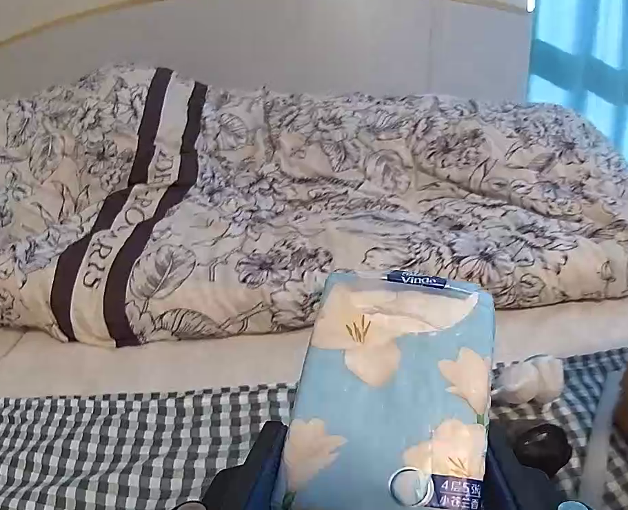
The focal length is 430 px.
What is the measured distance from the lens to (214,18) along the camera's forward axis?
107.9cm

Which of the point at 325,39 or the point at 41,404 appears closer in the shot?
the point at 41,404

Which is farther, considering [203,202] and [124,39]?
[124,39]

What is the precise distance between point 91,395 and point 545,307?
57.9 cm

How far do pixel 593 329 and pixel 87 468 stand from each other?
0.60 m

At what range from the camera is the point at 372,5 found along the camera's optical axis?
1085 mm

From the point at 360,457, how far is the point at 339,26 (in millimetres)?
1241

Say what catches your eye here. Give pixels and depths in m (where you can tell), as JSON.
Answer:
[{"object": "checked cloth", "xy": [16, 505]}, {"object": "tissue pack", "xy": [391, 402], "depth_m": 0.099}, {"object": "floral quilt", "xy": [293, 216], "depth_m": 0.646}]

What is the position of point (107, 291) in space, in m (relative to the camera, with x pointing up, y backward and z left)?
(-0.038, -0.504, 0.268)

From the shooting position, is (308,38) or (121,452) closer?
(121,452)

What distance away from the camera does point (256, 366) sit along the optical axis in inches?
17.50

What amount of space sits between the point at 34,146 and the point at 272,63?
27.29 inches

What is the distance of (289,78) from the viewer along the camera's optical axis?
1158 mm

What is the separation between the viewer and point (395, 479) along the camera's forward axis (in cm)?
8.7

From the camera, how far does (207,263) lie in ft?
1.72

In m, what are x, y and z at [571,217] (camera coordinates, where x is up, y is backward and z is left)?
(0.073, -0.585, -0.401)

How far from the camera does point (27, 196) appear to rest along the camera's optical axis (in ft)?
2.17

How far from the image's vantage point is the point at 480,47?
1132mm
